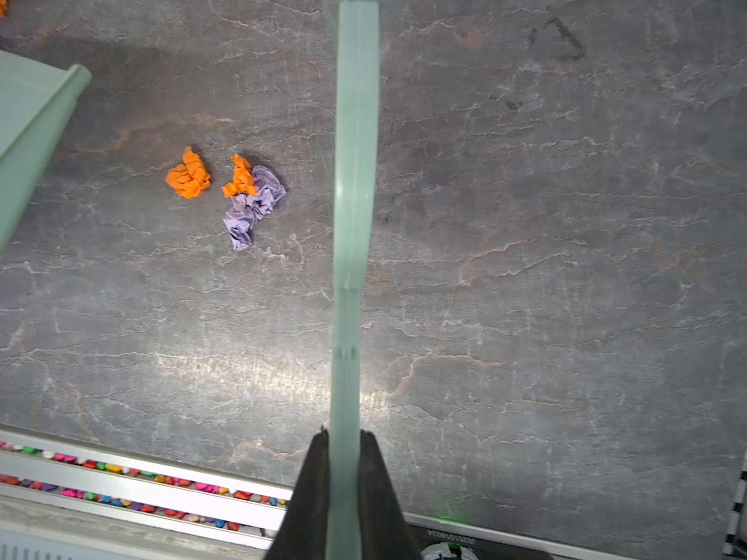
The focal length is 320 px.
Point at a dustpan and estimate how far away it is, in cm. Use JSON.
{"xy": [2, 132], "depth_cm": 16.8}
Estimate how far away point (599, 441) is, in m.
0.285
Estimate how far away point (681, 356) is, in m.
0.280
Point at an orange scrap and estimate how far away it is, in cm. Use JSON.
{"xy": [190, 179], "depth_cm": 28.0}
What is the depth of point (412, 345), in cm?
28.6
